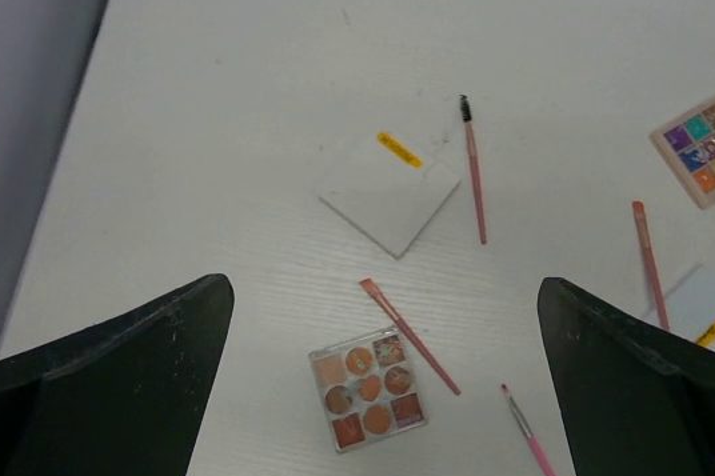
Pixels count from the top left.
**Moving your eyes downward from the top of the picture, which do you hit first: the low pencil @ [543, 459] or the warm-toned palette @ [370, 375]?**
the warm-toned palette

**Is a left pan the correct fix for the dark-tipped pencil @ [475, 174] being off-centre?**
no

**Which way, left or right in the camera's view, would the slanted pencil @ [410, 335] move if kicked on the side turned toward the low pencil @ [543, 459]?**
left

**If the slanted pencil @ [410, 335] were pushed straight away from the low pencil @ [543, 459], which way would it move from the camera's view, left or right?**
left

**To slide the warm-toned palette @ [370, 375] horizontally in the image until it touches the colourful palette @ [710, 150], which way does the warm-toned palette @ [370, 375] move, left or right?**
right

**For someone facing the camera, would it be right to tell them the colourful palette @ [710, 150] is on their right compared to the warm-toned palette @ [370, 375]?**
no

